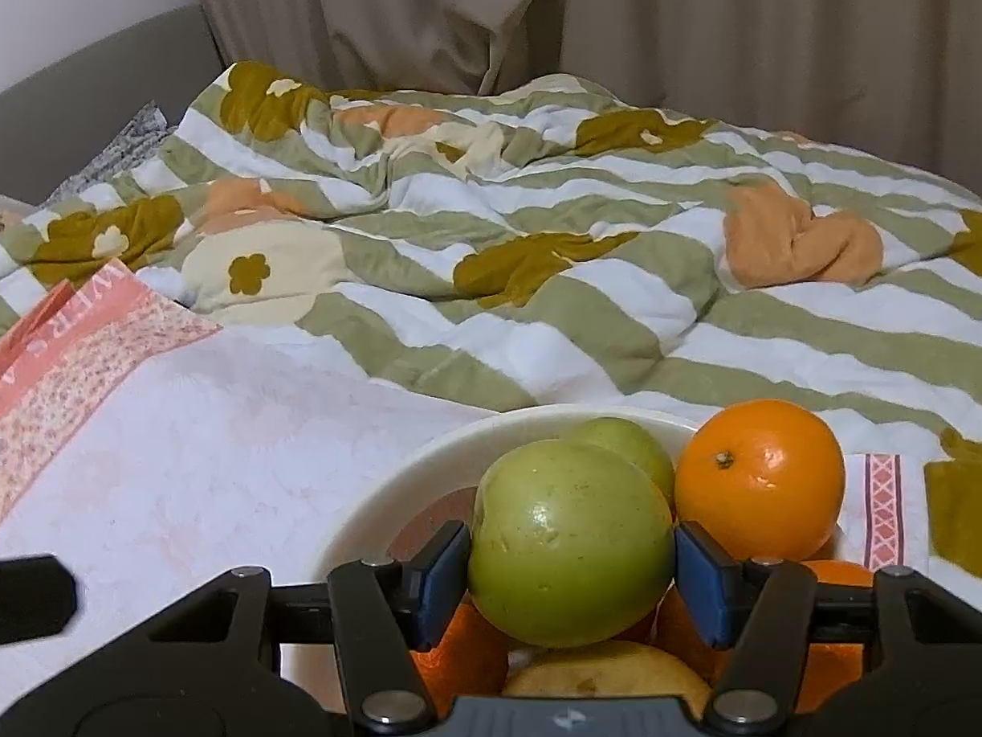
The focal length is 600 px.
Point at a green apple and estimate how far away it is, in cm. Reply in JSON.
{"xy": [569, 529], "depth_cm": 12.0}
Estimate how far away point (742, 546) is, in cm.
17.6
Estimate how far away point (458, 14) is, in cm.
108.6
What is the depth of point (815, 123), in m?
1.091
